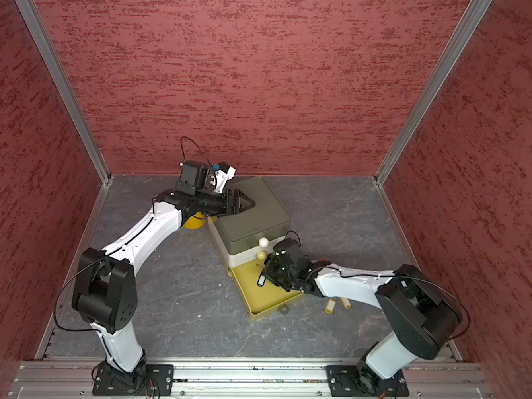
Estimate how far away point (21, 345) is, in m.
0.78
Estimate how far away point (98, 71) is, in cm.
91.9
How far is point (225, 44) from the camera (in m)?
0.85
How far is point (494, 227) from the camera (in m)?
0.74
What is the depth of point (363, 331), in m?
0.85
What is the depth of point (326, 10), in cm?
78.0
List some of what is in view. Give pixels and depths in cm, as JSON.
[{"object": "aluminium front rail", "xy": [30, 380], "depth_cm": 76.7}]
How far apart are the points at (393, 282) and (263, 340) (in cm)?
44.5
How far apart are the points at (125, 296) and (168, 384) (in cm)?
41.8
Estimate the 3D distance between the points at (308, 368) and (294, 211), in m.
0.54
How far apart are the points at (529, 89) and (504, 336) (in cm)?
59.1
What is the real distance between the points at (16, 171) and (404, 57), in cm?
115.7
